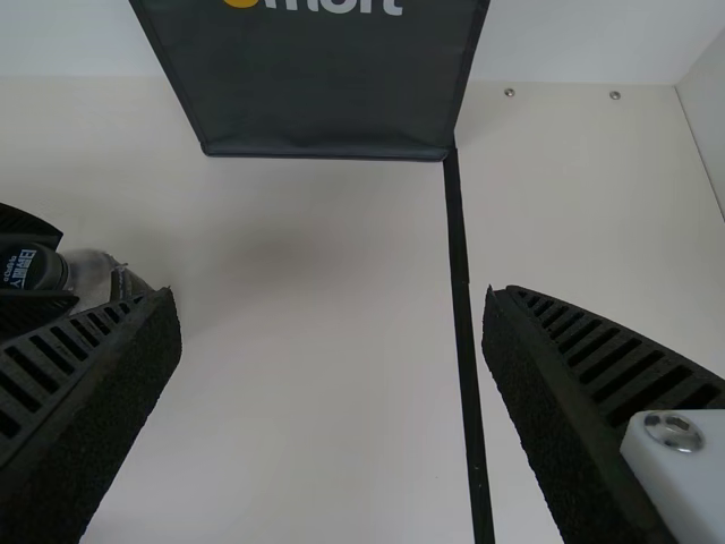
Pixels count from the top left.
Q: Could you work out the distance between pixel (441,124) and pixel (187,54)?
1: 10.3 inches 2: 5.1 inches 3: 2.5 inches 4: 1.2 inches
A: 1
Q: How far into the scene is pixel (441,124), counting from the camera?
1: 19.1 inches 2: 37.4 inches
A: 1
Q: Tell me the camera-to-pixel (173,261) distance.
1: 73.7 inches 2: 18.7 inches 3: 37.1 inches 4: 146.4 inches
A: 2
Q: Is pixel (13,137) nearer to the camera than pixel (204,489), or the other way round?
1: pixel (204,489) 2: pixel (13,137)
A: 1
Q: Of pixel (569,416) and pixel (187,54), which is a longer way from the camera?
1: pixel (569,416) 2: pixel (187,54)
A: 2
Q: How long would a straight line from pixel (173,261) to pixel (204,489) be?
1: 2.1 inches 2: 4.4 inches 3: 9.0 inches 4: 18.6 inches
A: 3
